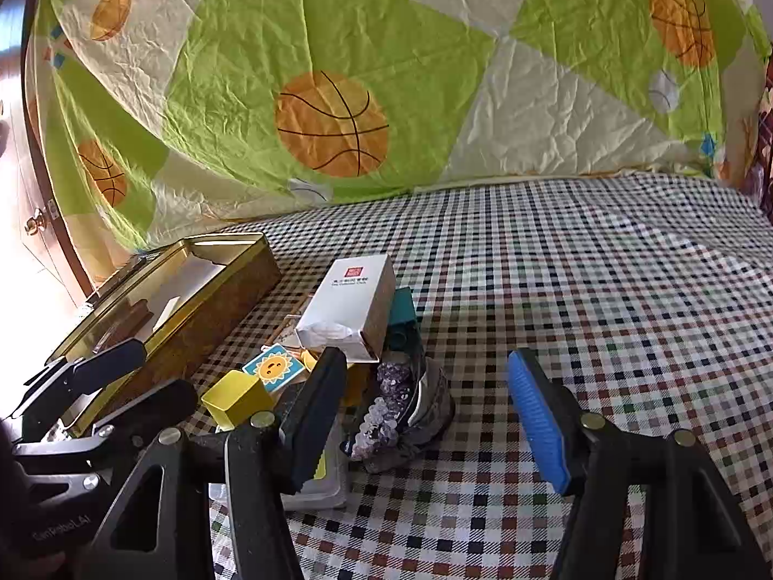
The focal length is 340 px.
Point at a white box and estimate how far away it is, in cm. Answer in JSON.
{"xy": [347, 313], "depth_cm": 17.8}
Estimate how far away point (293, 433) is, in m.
0.070
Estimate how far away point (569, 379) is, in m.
0.179
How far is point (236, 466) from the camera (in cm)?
5.4
